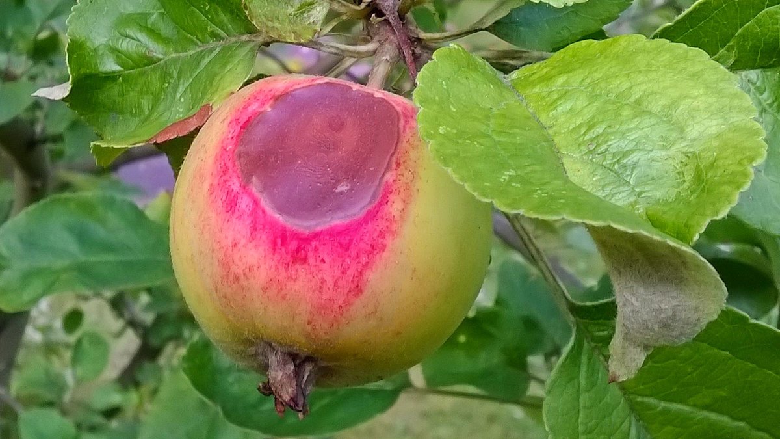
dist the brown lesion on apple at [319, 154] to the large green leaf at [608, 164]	0.06m
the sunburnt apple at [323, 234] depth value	0.24m
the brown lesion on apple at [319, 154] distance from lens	0.25m
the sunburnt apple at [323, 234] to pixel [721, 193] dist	0.08m
